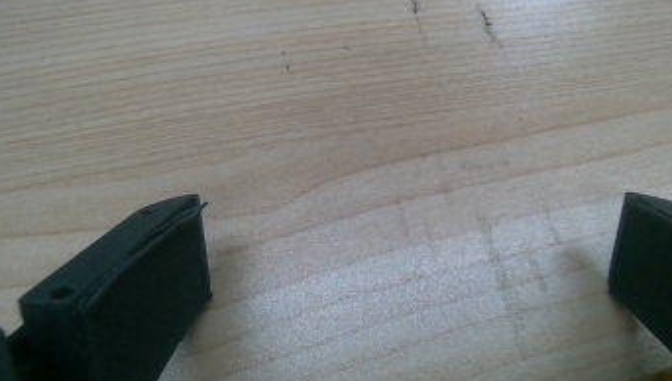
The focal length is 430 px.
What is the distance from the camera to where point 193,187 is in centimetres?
11.4

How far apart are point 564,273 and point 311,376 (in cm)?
6.3

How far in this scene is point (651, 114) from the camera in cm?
11.5

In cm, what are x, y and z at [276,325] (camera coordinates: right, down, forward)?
(-1.3, 3.0, 9.7)

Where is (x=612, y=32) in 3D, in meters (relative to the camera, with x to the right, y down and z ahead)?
(0.088, -0.050, 0.129)

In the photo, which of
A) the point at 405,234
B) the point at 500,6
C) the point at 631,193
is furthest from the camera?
the point at 500,6

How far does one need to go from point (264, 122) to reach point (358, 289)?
0.054 metres

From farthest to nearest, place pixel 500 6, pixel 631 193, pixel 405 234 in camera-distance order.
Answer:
pixel 500 6 → pixel 405 234 → pixel 631 193

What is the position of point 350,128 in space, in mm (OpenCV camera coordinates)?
(4, -17, 119)

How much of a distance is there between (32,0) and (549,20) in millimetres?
171

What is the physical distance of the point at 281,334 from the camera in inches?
3.79

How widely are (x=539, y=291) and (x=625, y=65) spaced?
0.078m

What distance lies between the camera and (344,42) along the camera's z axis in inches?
5.22

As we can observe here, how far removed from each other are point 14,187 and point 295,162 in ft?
0.243

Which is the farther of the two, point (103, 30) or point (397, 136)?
point (103, 30)

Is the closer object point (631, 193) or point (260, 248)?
point (631, 193)

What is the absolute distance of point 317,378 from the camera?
9.2 centimetres

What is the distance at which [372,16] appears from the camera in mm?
137

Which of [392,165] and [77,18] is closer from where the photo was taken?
[392,165]

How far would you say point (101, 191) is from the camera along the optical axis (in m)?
0.115

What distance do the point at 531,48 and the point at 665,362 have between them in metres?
0.091

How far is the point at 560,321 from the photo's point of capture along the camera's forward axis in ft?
0.306

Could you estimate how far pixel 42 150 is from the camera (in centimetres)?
12.2
